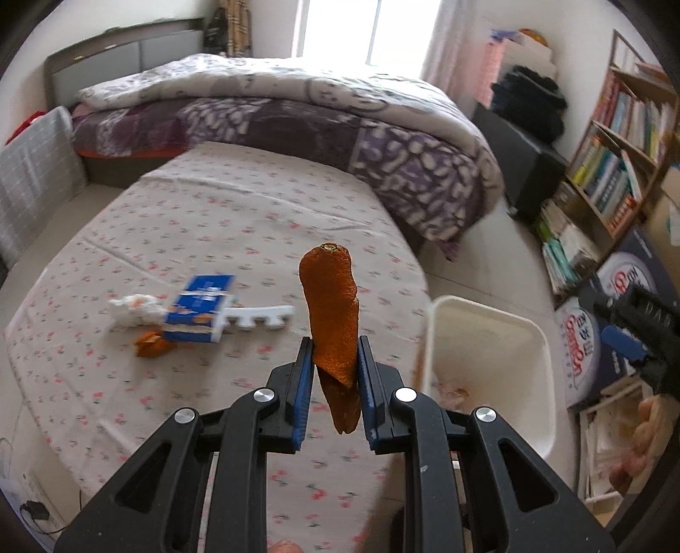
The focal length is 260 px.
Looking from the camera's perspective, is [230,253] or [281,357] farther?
[230,253]

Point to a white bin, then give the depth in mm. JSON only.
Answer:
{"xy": [489, 362], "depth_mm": 409}

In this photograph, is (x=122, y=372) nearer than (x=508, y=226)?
Yes

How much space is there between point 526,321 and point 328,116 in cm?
55.9

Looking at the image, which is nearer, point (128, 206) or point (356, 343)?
point (356, 343)

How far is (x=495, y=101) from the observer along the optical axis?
1194 mm

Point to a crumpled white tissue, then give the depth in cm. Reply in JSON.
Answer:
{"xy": [134, 309], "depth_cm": 23.4}

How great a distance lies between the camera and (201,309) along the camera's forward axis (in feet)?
0.764

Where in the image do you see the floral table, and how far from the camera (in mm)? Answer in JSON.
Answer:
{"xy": [213, 213], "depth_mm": 377}

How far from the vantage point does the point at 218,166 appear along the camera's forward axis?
464 millimetres

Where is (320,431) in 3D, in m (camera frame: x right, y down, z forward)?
(-0.014, 0.140, 0.218)

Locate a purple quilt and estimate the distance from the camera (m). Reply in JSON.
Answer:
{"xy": [298, 123], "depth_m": 0.500}

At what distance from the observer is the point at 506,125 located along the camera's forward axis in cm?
108.2

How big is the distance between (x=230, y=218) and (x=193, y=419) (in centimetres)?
36.2

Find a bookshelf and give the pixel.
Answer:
(616, 141)

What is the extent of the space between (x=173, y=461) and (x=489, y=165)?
709 millimetres

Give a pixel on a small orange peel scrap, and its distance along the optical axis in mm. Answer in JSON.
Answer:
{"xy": [151, 343], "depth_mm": 223}

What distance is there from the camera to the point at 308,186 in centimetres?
44.6

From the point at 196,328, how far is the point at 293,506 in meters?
0.188

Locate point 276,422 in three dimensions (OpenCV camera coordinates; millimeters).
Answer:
(-17, 42, 69)

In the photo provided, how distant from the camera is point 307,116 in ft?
1.636

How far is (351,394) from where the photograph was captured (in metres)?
0.103

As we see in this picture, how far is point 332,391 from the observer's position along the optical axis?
0.343 feet
